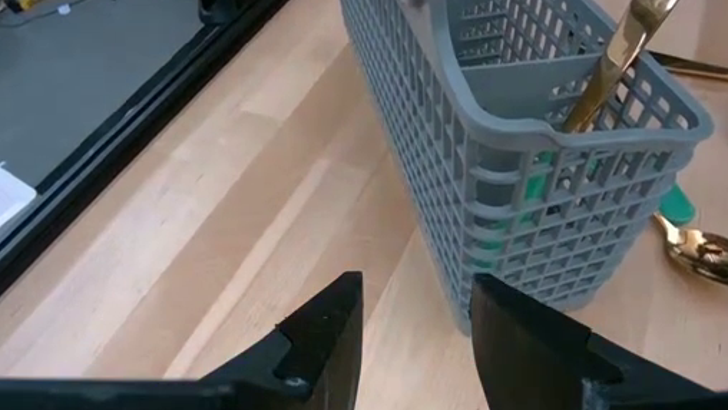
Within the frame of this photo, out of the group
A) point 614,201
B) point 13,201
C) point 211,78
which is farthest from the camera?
point 13,201

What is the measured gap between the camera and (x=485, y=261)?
196 mm

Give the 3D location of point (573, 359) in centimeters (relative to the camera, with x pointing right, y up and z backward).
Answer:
(2.9, -2.1, -6.4)

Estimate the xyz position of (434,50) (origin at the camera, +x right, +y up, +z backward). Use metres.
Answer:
(0.023, 0.051, -0.154)

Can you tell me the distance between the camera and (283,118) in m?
0.387

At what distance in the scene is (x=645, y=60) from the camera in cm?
18.4

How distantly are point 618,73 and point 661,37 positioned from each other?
0.897 feet

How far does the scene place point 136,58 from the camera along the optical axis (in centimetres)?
209.1

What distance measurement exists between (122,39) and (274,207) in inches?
90.92

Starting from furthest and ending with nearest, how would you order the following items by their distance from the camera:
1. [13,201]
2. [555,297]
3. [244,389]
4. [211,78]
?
[13,201] > [211,78] > [555,297] > [244,389]

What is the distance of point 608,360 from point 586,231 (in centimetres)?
13.8

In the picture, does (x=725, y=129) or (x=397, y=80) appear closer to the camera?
(x=397, y=80)

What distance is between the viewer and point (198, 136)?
1.266ft

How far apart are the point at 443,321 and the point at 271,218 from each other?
13.8cm

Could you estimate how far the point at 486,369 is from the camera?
0.091m

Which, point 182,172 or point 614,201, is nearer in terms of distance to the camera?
point 614,201

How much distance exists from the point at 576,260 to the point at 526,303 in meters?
0.139

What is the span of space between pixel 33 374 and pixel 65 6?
289.6 cm

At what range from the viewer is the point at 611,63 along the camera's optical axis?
0.180 meters

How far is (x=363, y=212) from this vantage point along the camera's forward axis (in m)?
0.318

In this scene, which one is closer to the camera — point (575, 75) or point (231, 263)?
point (575, 75)

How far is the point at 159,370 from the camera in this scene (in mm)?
267

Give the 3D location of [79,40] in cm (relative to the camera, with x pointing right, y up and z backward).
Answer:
(-140.0, 80.7, -226.0)
